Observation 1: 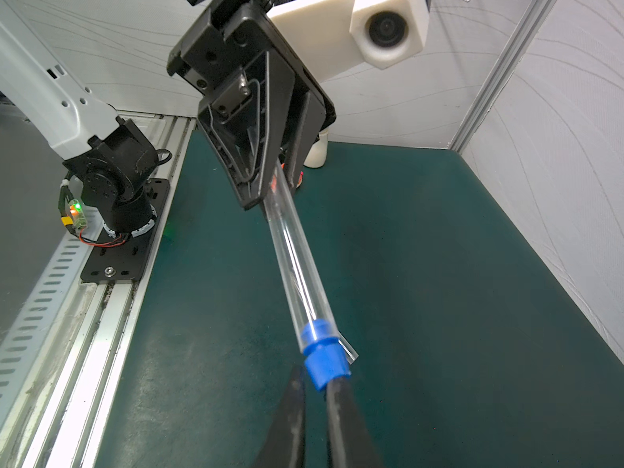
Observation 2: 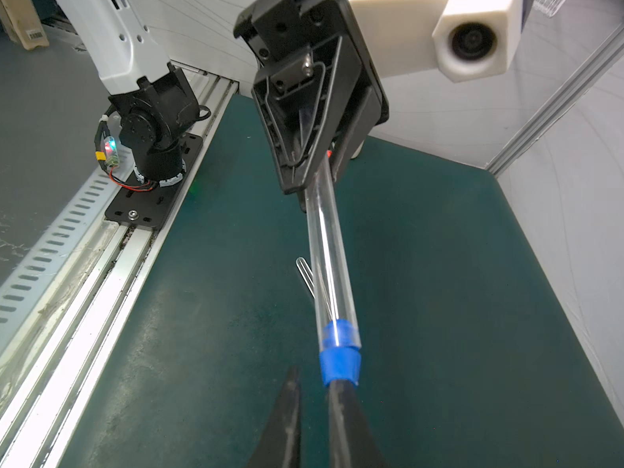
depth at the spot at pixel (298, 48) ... 16 centimetres.
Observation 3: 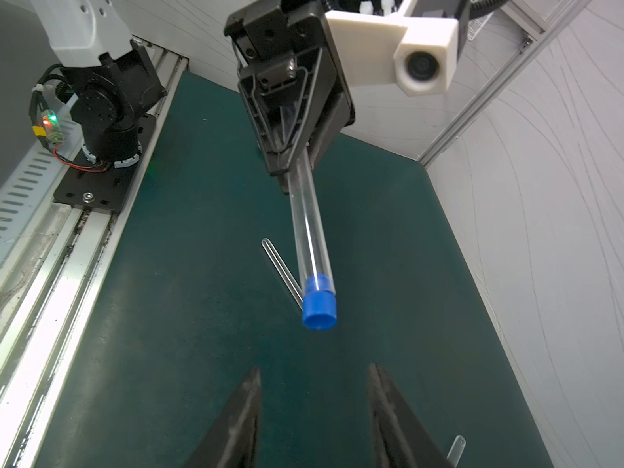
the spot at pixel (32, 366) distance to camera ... 25 centimetres.
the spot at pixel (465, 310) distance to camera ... 60 centimetres.
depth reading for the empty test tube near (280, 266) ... 44 centimetres.
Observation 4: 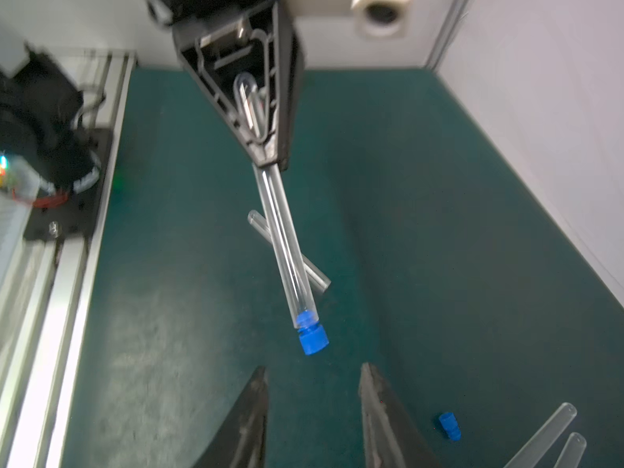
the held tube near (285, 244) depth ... 15 centimetres.
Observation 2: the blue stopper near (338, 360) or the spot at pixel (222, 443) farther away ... The spot at pixel (222, 443).
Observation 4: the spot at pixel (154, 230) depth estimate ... 36 centimetres.
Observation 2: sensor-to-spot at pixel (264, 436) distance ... 6 centimetres.
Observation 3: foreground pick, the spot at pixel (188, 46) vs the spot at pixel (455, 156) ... The spot at pixel (188, 46).
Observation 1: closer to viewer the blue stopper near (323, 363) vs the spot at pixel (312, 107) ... The blue stopper near (323, 363).
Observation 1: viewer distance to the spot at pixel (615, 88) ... 44 centimetres.
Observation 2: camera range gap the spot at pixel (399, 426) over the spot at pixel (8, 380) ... 8 centimetres.
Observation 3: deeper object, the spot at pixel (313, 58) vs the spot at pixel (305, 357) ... The spot at pixel (305, 357).
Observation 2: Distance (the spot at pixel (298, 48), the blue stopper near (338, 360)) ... 17 centimetres.
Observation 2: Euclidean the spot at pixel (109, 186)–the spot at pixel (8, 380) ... 24 centimetres.
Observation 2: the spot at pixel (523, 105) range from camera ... 63 centimetres.
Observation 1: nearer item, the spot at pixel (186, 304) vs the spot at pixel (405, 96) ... The spot at pixel (186, 304).
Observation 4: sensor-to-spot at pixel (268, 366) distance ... 30 centimetres.
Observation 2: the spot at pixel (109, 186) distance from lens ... 39 centimetres.
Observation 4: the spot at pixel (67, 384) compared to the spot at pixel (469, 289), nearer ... The spot at pixel (67, 384).
